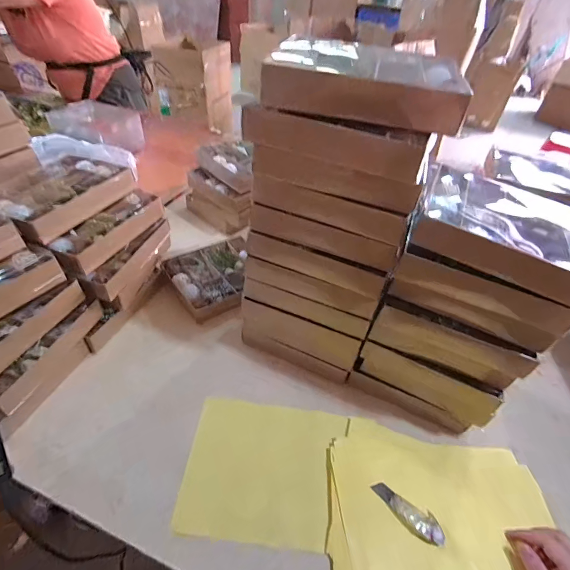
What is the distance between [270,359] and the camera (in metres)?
0.642

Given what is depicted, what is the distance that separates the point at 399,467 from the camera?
52.8 cm

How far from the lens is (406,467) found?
0.532 metres

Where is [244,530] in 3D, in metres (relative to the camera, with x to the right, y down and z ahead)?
(-0.056, 0.333, 0.476)

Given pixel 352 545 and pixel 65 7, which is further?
pixel 65 7

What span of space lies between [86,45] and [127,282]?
1.266m

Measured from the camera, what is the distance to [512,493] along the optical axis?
0.514 metres

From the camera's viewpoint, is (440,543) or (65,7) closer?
(440,543)

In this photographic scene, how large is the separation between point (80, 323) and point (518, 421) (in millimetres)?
772

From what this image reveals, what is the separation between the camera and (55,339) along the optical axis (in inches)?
21.53

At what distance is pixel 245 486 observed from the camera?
519 millimetres

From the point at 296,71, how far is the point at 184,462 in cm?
52.9

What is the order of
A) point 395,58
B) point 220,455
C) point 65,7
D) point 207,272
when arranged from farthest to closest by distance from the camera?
point 65,7 → point 207,272 → point 220,455 → point 395,58

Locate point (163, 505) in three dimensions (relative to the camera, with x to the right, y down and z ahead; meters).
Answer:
(-0.164, 0.298, 0.475)

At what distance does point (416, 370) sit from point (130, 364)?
52.4 centimetres

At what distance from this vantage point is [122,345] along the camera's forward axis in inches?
26.44

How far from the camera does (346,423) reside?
1.858 feet

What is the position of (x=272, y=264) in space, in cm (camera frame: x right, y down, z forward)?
(-1.9, -3.0, 52.4)

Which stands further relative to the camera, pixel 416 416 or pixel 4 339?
pixel 416 416

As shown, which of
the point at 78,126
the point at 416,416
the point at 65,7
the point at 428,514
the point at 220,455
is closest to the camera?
the point at 428,514

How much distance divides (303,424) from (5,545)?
38.98 inches

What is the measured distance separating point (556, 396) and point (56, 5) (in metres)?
1.847

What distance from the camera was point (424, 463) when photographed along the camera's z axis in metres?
0.540
